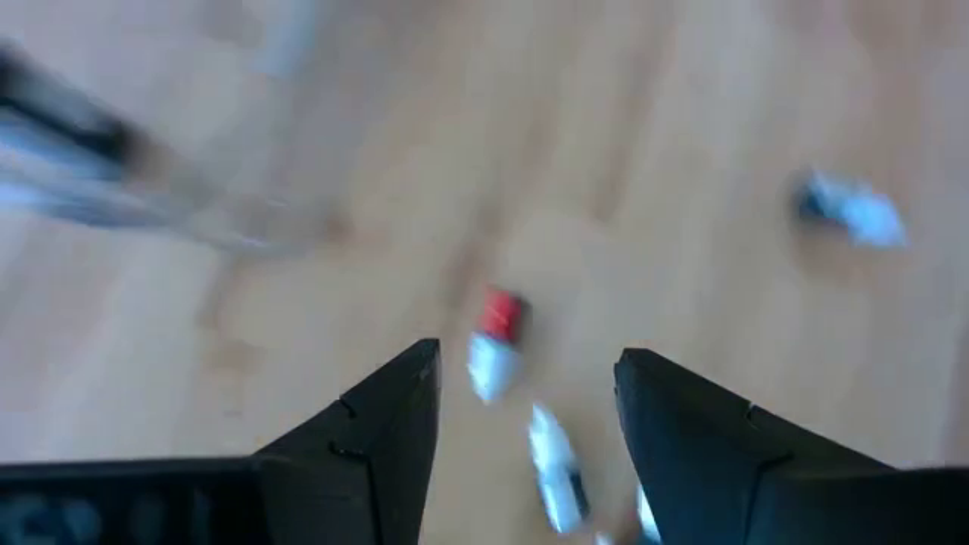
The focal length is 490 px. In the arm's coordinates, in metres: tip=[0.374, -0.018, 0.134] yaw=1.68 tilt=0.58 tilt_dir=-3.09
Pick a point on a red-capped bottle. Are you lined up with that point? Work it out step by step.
Red-capped bottle: pixel (495, 344)
Spot straight below the gripper: (503, 376)
Error right in the image ~ -0.004 m
Error up in the image ~ 0.013 m
Image right, in the arm's axes = (cos(yaw), sin(yaw)) = (cos(1.68), sin(1.68)) = (-0.109, 0.994)
Image up, in the arm's axes = (-sin(yaw), cos(yaw)) = (-0.994, -0.109)
Move = error right * image right + error up * image up = -0.004 * (-0.109, 0.994) + 0.013 * (-0.994, -0.109) = (-0.012, -0.005) m
Goal = tip + move = (0.374, -0.018) + (-0.012, -0.005) = (0.362, -0.023) m
Distance to move = sqrt((-0.012)**2 + (-0.005)**2) = 0.013 m
Lined up (within 0.02 m)? 0.013 < 0.02, so yes
